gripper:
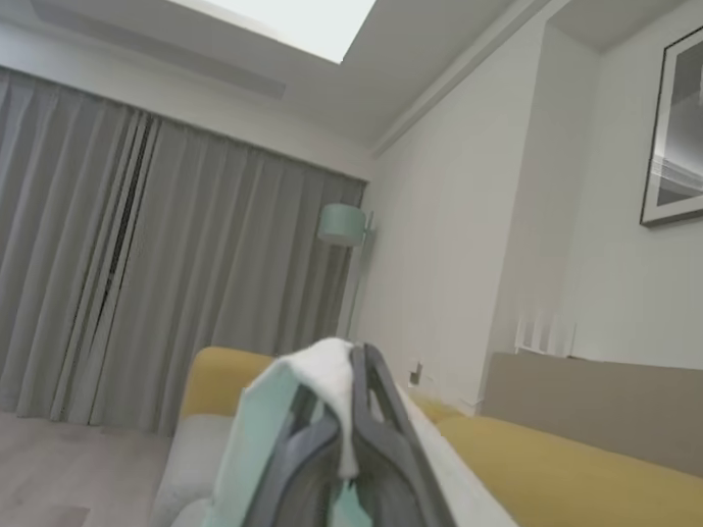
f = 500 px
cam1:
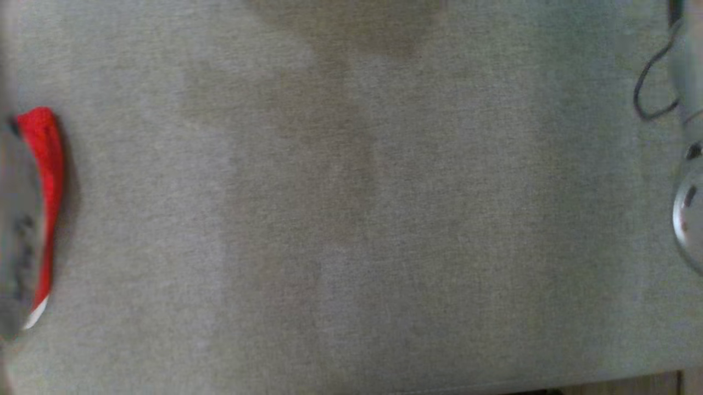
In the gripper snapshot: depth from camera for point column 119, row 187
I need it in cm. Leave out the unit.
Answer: 320
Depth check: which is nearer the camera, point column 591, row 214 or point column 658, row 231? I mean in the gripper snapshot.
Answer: point column 658, row 231
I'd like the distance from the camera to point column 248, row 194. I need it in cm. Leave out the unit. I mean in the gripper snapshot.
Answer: 346
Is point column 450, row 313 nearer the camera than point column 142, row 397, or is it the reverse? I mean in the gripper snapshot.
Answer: point column 450, row 313
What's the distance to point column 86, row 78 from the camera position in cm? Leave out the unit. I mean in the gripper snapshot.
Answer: 316
